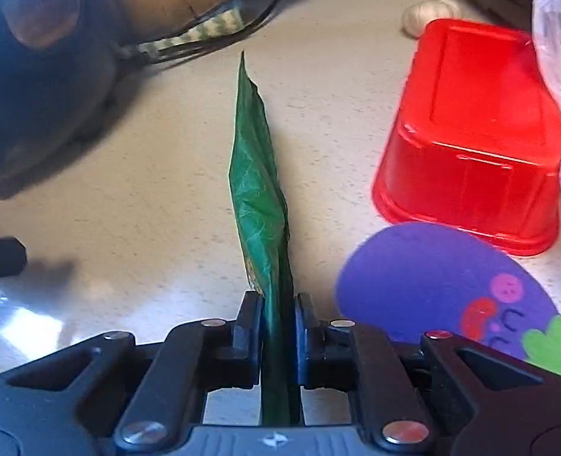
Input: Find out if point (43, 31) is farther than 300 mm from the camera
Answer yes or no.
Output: no
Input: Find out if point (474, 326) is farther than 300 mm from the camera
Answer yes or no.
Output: no
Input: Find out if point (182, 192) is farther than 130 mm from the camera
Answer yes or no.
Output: yes
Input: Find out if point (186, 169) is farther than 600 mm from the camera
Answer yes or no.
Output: no
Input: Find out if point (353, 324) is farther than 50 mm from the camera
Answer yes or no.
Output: yes
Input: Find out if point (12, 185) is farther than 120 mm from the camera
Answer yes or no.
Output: yes
